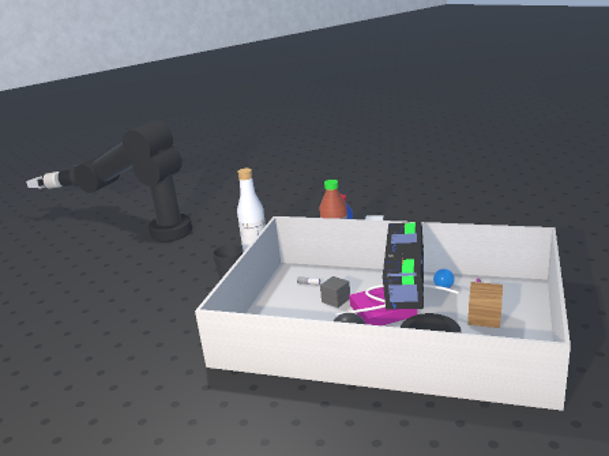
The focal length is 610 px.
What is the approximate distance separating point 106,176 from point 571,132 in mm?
1547

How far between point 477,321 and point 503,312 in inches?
3.06

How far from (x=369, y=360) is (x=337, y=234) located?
42.4 centimetres

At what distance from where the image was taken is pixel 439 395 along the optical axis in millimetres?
981

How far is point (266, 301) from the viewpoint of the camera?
4.230 feet

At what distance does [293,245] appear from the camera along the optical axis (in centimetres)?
141.1

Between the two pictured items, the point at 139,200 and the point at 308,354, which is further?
the point at 139,200

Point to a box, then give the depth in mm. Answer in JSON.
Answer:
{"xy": [403, 267], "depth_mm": 1113}

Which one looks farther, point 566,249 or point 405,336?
point 566,249

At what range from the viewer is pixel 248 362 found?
107.3 centimetres

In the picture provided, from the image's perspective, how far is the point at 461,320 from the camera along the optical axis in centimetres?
115.9

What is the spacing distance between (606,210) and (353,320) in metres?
0.844

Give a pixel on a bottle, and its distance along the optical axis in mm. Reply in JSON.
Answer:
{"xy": [248, 210], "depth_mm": 1377}

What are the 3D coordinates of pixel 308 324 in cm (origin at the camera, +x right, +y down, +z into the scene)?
(0.7, 15.8, 99.8)

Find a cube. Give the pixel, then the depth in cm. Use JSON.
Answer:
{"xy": [335, 291], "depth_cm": 122.4}

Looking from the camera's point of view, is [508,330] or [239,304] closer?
[508,330]

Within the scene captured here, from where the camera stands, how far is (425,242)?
4.292 feet

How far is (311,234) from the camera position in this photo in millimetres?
1384

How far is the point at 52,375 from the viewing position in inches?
44.56

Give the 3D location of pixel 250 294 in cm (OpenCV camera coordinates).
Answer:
(-11.3, 13.8, 127.1)

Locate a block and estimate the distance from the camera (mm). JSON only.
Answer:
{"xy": [485, 304], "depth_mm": 1098}
